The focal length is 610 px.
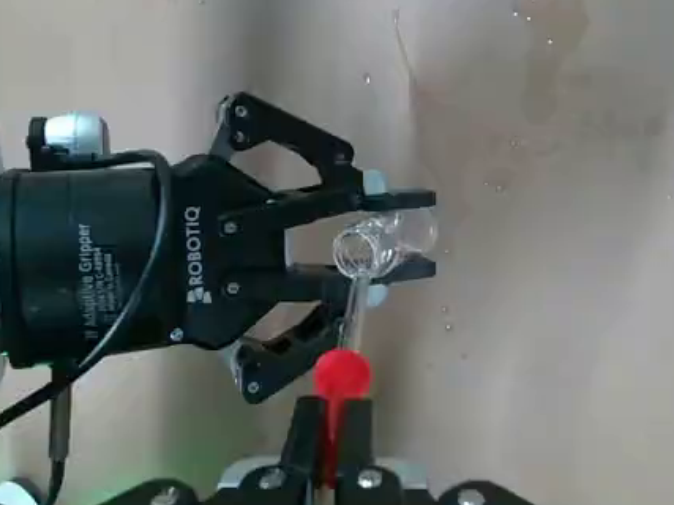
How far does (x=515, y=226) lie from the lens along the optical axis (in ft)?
1.333

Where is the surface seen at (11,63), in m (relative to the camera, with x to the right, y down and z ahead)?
(-0.361, -0.211, 0.685)

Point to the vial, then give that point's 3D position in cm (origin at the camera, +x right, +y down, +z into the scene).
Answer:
(362, 251), at (1.1, -0.1, 26.3)

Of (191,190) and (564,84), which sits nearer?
(191,190)

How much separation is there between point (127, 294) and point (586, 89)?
0.290 meters

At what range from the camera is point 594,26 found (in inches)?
13.78

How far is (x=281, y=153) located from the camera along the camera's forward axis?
50.2 cm

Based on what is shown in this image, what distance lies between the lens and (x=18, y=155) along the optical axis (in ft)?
2.346

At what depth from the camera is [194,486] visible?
2.178 ft

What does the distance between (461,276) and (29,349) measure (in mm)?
293

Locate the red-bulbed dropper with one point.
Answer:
(343,371)

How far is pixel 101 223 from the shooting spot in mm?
221

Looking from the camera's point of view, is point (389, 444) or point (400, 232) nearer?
point (400, 232)

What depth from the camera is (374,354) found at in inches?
19.50

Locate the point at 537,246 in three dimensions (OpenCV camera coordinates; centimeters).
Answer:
(13.4, -0.4, 40.0)

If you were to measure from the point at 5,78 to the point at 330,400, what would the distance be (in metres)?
0.695

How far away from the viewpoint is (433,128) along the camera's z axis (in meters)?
0.423

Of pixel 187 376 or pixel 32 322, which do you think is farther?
pixel 187 376

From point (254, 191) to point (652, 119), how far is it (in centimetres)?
24.3
